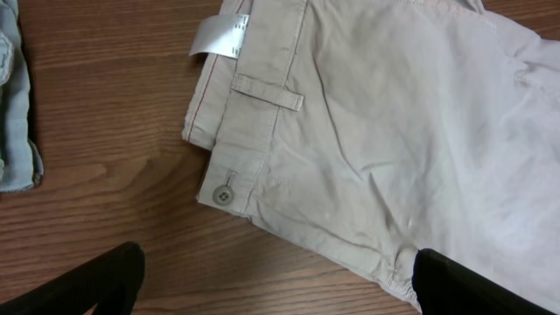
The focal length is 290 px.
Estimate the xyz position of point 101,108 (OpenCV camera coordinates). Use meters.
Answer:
(-0.158, -0.043, 0.247)

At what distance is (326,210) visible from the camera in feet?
0.859

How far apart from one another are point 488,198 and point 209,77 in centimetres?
28.7

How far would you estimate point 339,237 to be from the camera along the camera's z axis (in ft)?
0.863

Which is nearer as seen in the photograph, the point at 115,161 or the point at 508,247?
the point at 115,161

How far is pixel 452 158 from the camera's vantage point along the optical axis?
267 millimetres

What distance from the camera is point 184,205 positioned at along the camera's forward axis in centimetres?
25.1

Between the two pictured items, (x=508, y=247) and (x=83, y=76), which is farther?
(x=508, y=247)

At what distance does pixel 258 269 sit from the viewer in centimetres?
25.6

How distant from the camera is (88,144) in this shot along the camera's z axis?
0.245m

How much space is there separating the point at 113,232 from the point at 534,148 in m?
0.407

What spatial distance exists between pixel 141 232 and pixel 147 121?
0.098 m

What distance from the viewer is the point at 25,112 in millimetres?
226

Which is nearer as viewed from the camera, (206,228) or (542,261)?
(206,228)

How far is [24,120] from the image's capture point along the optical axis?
22.5cm

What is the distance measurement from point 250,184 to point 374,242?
0.127m

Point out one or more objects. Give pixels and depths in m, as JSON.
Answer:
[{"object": "waistband", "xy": [255, 115], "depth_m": 0.252}, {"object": "white label", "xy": [220, 38], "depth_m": 0.244}]
